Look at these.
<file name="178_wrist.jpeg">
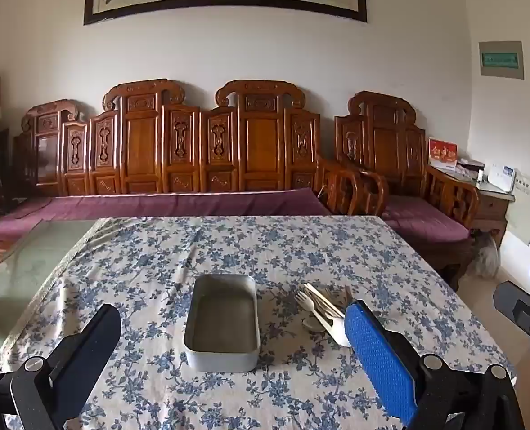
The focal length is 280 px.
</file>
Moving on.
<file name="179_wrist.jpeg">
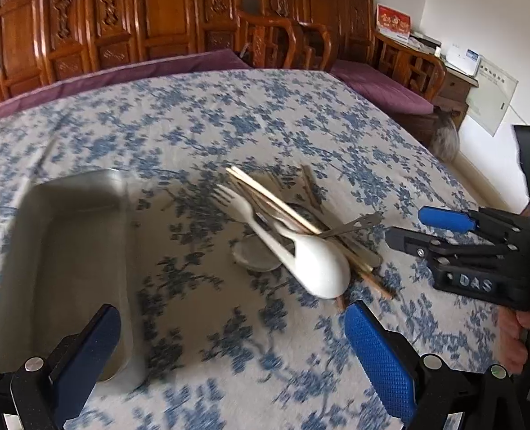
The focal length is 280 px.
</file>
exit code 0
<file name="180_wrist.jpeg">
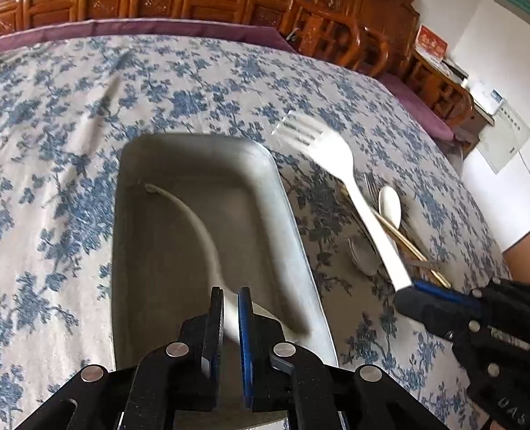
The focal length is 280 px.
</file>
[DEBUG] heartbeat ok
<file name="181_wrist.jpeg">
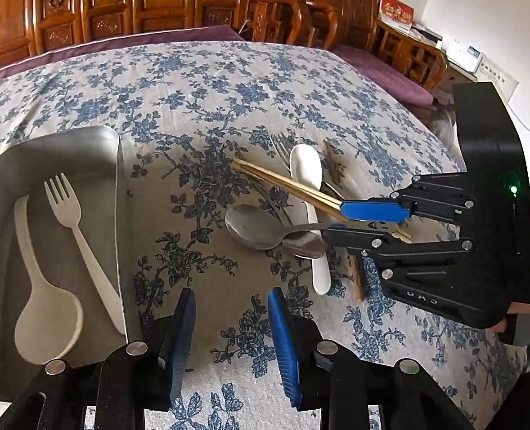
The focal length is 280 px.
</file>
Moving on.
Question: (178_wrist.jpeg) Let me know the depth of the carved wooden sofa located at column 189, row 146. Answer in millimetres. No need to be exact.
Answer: 1518 mm

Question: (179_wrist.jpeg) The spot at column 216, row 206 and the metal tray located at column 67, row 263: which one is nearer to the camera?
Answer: The metal tray located at column 67, row 263

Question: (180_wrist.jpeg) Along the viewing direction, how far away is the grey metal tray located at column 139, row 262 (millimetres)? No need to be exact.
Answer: 191 mm

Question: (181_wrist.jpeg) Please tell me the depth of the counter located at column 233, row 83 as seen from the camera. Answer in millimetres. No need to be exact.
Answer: 399 mm

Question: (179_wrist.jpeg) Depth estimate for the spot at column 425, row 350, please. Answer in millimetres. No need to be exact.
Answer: 215 mm

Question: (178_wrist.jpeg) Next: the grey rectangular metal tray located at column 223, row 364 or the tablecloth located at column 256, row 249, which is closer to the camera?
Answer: The grey rectangular metal tray

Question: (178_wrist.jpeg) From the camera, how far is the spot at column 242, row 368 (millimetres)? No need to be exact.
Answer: 391 mm

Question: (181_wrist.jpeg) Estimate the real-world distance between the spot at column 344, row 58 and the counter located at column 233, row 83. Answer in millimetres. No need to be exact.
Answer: 810 mm

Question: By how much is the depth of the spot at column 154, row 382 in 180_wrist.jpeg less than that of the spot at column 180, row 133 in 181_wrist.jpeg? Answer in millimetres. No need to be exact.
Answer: 233 mm

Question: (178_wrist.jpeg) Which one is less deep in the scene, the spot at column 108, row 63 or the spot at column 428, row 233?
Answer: The spot at column 428, row 233

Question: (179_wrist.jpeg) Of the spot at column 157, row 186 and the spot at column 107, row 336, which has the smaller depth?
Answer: The spot at column 107, row 336

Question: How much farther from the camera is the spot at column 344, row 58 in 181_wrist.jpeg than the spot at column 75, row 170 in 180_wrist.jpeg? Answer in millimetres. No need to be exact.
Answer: 752 mm

